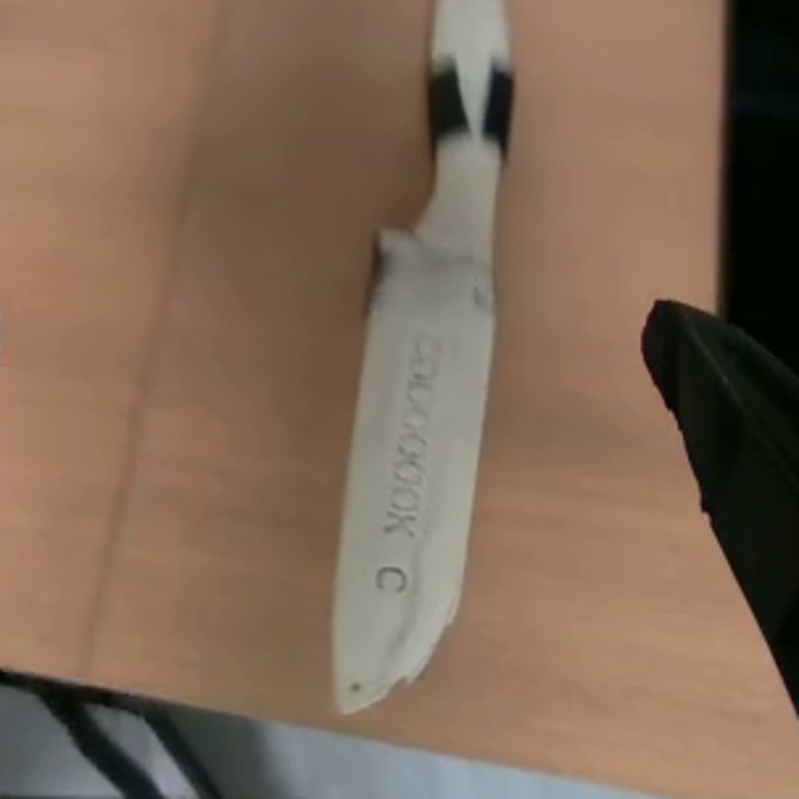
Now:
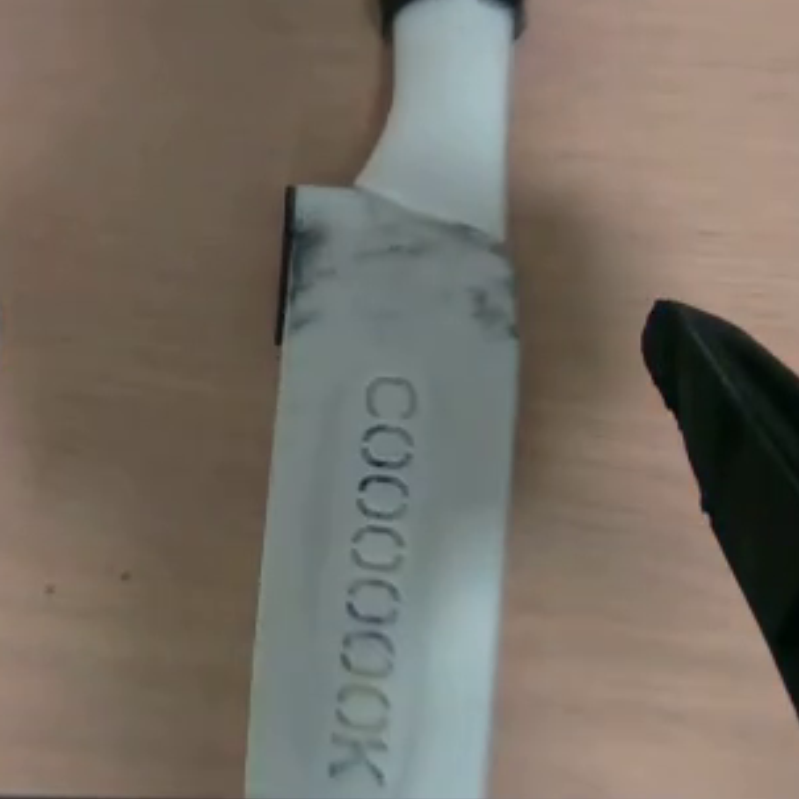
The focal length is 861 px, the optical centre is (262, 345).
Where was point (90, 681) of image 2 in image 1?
[254, 499]
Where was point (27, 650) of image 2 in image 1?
[219, 480]
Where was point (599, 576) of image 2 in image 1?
[549, 460]
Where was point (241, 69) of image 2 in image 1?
[354, 167]
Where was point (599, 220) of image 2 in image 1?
[561, 261]
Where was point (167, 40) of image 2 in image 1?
[312, 150]
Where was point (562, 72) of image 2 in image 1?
[543, 175]
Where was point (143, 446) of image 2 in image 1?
[289, 374]
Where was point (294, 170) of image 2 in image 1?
[382, 225]
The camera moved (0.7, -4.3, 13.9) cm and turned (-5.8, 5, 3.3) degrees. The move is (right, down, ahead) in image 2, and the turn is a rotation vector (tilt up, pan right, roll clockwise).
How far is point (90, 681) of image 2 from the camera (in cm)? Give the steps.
Same point in image 1: (254, 499)
Lens distortion: small
Without the rotation = (254, 499) rotated by (5.8, -5, -3.3) degrees = (185, 413)
Shift in y = 413 − 681 = -268 px
Pixels from centre = 413 − 345 = 68 px
Depth = (focal length × move down − pixels from centre × move ahead) / shift = (861 × (-4.3) − 68 × 13.9) / (-268) = (-3702.3 − 945.2) / (-268) = -4647.5 / (-268) = 17.3 cm
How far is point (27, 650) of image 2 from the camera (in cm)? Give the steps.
Same point in image 1: (219, 480)
Lens distortion: small
Without the rotation = (219, 480) rotated by (5.8, -5, -3.3) degrees = (149, 397)
Shift in y = 397 − 650 = -253 px
Pixels from centre = 397 − 345 = 52 px
Depth = (focal length × move down − pixels from centre × move ahead) / shift = (861 × (-4.3) − 52 × 13.9) / (-253) = (-3702.3 − 722.8) / (-253) = -4425.1 / (-253) = 17.5 cm
